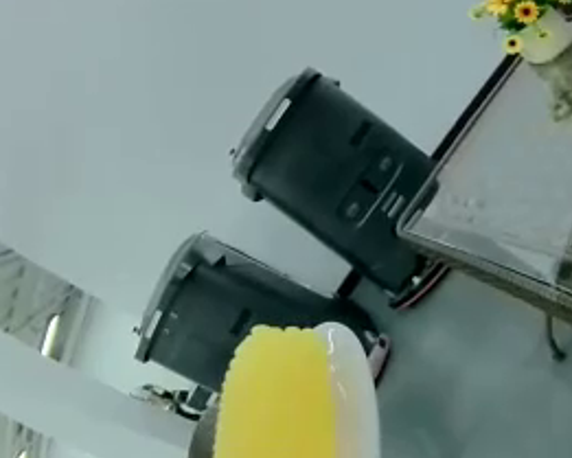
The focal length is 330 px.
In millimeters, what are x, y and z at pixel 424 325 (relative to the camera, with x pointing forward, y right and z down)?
(1309, 597, 405)

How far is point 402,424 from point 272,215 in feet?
4.519

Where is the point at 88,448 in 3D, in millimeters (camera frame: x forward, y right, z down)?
(1190, -921, 873)

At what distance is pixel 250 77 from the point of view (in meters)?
1.936

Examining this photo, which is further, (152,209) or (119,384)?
(119,384)

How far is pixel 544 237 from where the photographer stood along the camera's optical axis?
1.009 feet

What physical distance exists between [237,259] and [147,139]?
96.0 centimetres

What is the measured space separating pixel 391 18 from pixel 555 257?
218.1 cm

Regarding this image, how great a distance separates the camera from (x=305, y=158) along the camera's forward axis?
1331 millimetres

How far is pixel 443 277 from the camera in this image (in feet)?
4.534

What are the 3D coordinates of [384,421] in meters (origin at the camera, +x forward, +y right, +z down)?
(1.155, 0.387, 0.785)

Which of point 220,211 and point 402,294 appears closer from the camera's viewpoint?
point 402,294

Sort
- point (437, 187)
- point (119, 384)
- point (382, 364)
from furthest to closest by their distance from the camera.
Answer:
point (119, 384)
point (382, 364)
point (437, 187)

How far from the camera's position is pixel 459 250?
41.5cm

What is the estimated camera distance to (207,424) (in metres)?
1.153

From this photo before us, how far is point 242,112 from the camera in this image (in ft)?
6.427

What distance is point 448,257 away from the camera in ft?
1.442

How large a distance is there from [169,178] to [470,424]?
192.0cm

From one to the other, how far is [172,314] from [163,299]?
0.073 meters

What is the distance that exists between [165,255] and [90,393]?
913 mm

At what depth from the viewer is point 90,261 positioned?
6.602ft

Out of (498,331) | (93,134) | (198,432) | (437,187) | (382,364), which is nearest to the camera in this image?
(437,187)

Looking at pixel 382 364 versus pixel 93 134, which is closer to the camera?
pixel 382 364
